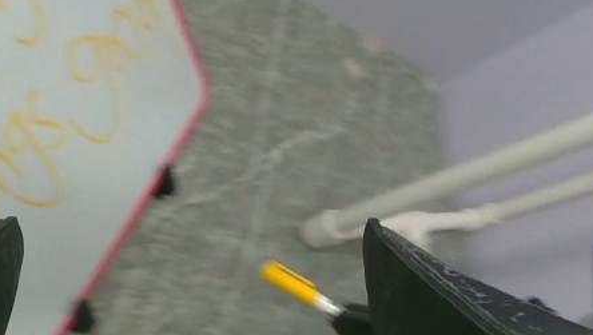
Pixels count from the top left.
- Check which of the surface at [58, 188] and the surface at [469, 235] is farther from the camera.
- The surface at [469, 235]
- Check which of the surface at [18, 206] and the surface at [115, 119] is farther from the camera.
- The surface at [115, 119]
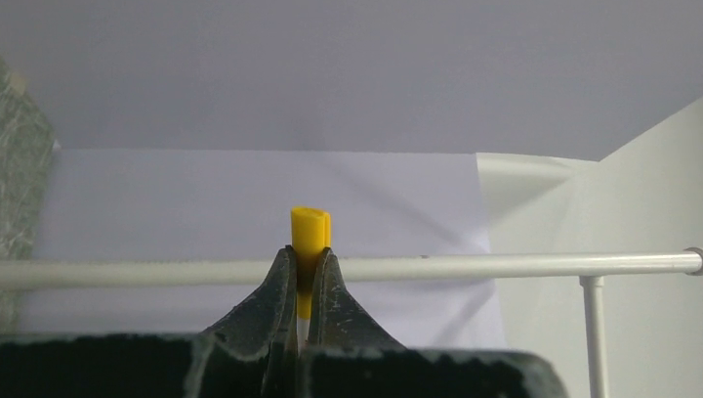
- Check which of the surface at [505, 74] and the surface at [10, 160] is farther from the camera.
- The surface at [505, 74]
- Check which of the surface at [279, 27] and the surface at [297, 213] is farther from the camera.
- The surface at [279, 27]
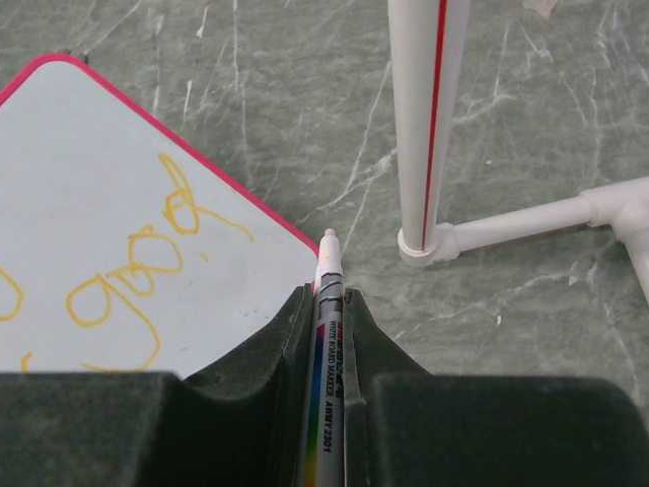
- Check which of the surface at [325, 379] and the surface at [434, 358] is farther from the camera.
- The surface at [434, 358]
- Check which of the surface at [219, 177] and the surface at [184, 400] is farther from the camera.
- The surface at [219, 177]
